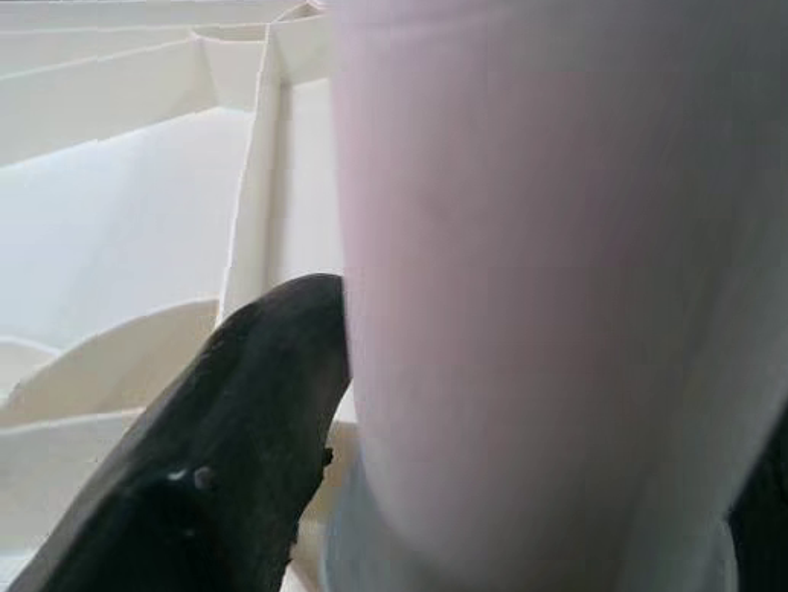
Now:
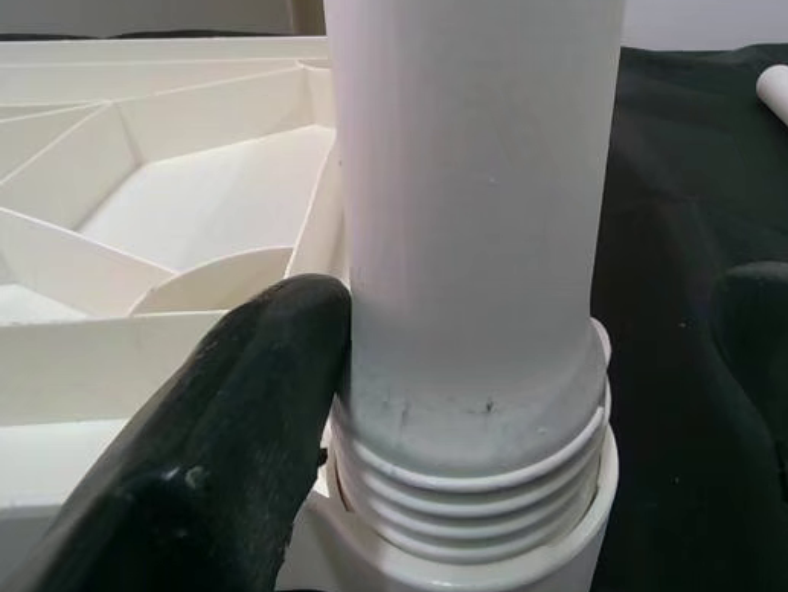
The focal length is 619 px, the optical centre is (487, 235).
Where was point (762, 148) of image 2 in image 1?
hidden
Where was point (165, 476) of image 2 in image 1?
on the gripper
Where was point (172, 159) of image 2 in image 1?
[29, 163]
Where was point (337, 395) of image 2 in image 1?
on the gripper
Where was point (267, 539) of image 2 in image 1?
on the gripper
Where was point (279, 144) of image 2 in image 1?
[175, 136]
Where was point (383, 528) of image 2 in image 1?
out of view
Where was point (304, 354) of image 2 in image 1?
on the gripper
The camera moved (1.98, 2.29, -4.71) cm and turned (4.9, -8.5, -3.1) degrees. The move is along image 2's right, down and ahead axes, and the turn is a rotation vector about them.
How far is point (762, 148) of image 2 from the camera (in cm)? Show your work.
In image 1: hidden, so can't triangulate
Depth ≈ 33.1 cm
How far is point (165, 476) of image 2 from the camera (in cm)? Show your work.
In image 1: it moves with the camera, so can't triangulate
Depth ≈ 5.5 cm
